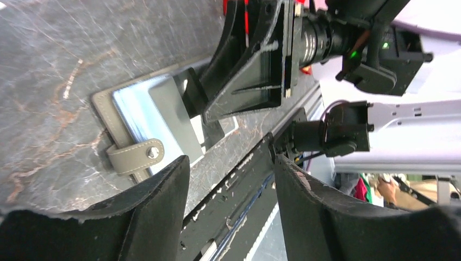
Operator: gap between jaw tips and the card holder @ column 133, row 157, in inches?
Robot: 3.5 inches
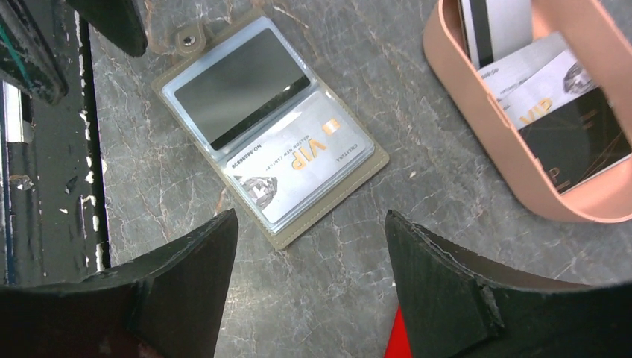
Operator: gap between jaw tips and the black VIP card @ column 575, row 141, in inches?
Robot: 8.2 inches
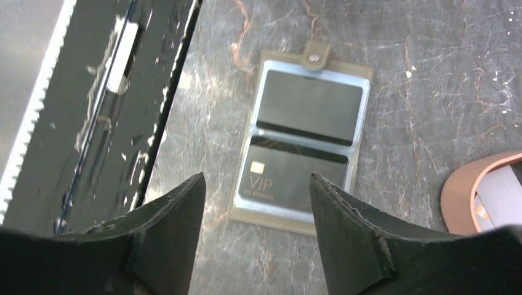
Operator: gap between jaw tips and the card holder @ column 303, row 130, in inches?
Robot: 3.8 inches
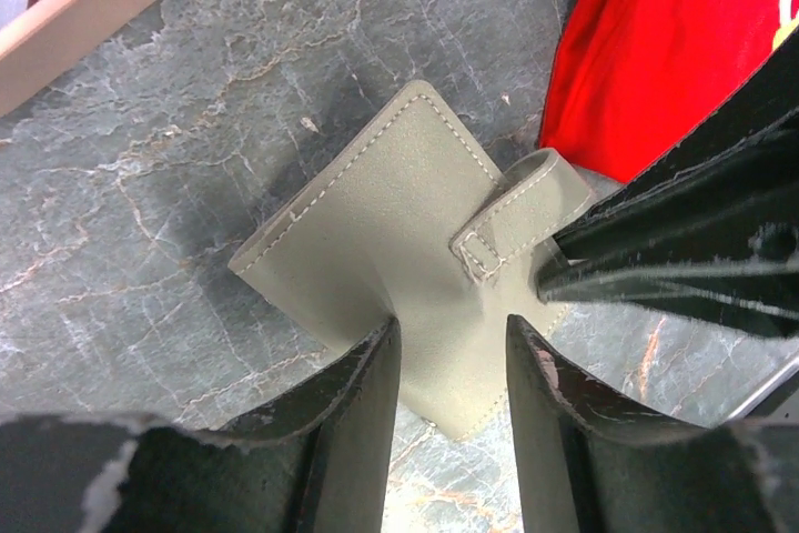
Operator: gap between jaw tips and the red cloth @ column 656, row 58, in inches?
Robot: 5.6 inches
